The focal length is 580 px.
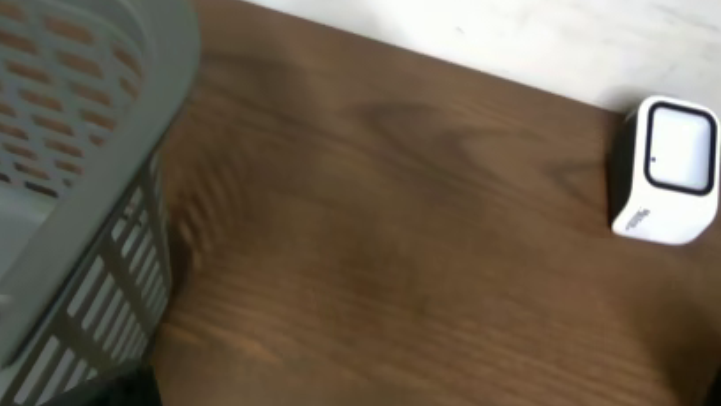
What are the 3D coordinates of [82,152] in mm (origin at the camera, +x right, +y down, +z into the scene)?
(-198, -37, 436)

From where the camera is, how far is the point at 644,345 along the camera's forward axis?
493mm

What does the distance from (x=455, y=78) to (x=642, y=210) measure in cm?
23.9

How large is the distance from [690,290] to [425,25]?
0.376 m

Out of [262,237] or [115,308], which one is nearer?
[115,308]

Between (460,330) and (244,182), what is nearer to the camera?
(460,330)

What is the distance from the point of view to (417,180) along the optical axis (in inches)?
21.64

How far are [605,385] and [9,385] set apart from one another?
42.8 cm

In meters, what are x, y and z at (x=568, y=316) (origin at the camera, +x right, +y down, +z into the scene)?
(0.186, 0.102, 0.499)

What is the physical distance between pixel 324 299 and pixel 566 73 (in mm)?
350

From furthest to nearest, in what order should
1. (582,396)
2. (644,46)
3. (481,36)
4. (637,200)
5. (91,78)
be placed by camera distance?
(481,36), (644,46), (637,200), (582,396), (91,78)

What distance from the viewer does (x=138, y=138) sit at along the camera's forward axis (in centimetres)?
25.1

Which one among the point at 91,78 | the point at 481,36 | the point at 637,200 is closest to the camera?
the point at 91,78

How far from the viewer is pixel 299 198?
52.8 centimetres

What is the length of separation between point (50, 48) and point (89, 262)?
15.3cm

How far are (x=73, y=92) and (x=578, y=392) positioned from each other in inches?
17.10

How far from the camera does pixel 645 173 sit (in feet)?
1.635

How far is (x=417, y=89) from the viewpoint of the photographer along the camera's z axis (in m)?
0.600

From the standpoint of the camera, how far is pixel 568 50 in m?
0.566

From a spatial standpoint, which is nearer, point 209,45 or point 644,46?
point 644,46

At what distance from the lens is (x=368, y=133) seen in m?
0.569

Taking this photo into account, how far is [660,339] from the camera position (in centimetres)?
49.7

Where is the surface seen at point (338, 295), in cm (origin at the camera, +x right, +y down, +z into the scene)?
(-1.7, 7.8, 49.0)
